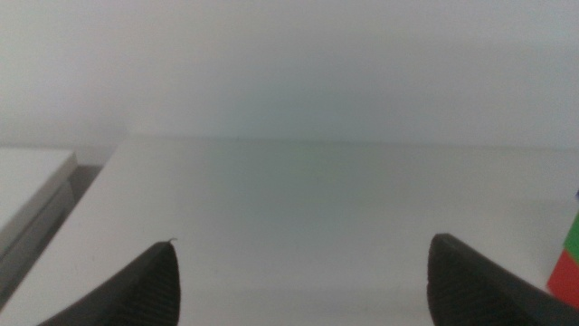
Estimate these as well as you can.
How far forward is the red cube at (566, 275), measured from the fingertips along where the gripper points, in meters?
0.209 m.

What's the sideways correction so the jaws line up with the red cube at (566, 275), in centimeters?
Right: 24.7 cm.

